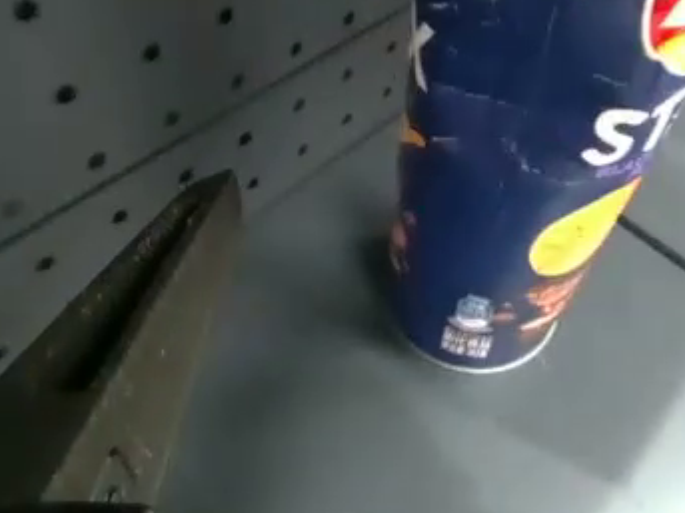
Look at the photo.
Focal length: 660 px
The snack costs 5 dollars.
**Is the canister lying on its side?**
No, it's upright

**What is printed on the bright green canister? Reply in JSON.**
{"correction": "The canister is dark blue, not bright green", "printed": "white letters, a yellow drop shape and a red and yellow logo"}

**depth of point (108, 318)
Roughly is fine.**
~4 in

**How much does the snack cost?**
5 dollars

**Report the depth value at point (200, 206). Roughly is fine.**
~5 in

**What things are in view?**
A canister, a gripper jaw, a perforated panel and a grey surface

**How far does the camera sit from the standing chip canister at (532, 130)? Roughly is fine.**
~5 in

